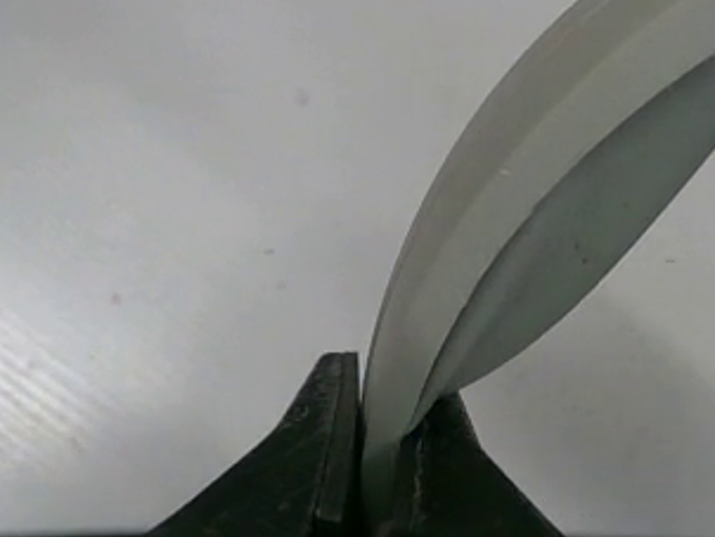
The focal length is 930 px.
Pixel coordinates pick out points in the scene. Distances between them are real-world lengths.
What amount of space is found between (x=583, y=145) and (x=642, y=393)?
35.0 cm

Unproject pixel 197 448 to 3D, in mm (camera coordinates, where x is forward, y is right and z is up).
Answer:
(364, -61, -70)

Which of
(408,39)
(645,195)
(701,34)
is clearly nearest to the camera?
(701,34)

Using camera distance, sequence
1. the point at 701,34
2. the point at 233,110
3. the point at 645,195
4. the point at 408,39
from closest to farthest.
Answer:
the point at 701,34, the point at 645,195, the point at 233,110, the point at 408,39

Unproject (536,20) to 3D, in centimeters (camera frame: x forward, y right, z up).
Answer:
(44.4, 8.6, 11.9)

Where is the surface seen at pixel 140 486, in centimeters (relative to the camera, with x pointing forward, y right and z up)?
(35.6, -8.1, -8.2)

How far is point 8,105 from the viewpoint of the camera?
0.371 m

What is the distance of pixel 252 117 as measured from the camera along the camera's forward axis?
0.396 meters

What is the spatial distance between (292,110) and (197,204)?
0.193ft

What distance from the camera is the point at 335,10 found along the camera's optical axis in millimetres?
416

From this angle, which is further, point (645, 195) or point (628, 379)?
point (628, 379)

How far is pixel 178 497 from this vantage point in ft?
1.177

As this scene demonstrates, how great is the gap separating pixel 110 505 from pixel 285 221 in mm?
130

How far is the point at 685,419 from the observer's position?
0.423 m

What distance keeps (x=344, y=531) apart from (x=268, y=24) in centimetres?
34.9

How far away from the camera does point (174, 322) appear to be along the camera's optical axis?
0.371 m

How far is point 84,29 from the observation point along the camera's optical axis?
385 millimetres

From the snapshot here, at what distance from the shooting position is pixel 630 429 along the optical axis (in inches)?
16.32

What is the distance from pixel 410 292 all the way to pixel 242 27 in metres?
0.319

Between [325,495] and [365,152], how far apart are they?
0.326 meters

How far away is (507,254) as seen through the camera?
0.351 feet

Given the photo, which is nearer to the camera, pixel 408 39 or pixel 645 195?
pixel 645 195

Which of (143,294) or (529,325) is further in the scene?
(143,294)
